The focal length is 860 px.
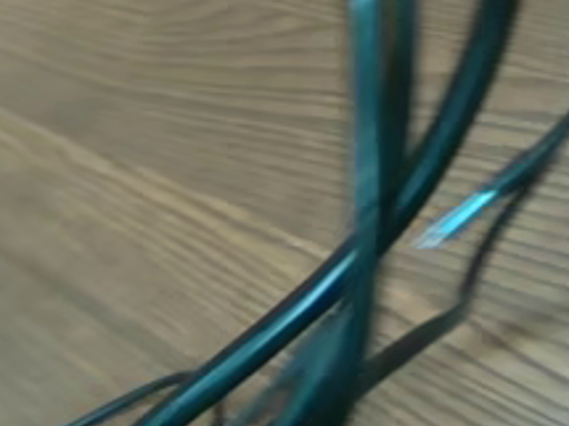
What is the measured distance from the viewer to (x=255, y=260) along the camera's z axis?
0.40 metres

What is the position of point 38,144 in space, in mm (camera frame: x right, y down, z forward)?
(-148, -41, 504)

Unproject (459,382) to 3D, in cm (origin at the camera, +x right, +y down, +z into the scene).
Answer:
(6.5, 6.4, 33.6)

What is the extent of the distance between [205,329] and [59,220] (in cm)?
12.2

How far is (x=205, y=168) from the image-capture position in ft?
1.46

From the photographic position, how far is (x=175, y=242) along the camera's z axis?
0.42 m

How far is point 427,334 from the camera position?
351mm

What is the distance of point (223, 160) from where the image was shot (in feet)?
1.45

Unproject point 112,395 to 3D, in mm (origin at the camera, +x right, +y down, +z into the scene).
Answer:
(-79, 82, 388)

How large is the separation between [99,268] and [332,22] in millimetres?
183

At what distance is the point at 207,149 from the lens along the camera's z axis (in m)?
0.45

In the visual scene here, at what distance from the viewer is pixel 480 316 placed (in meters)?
0.35

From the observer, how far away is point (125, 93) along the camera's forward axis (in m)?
0.50

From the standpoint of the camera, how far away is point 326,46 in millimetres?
462

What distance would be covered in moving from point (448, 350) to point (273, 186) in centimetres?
12.3
